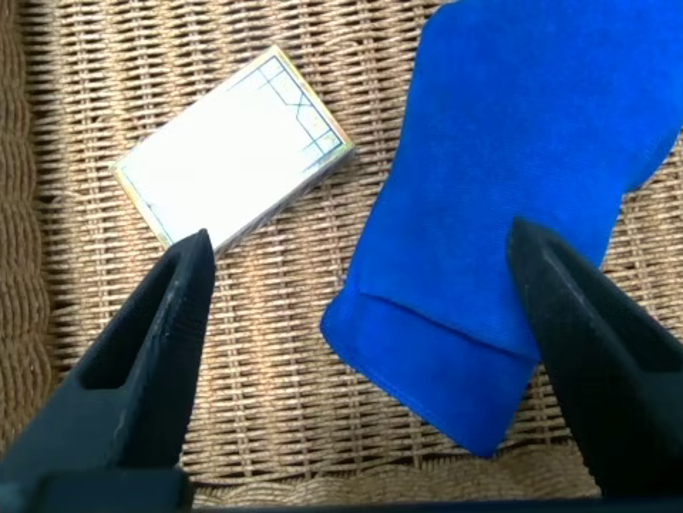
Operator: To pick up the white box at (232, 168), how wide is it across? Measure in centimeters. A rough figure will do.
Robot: 6 centimeters
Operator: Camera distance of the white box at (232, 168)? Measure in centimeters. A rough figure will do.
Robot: 21 centimeters
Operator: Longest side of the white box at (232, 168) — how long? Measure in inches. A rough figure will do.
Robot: 4 inches
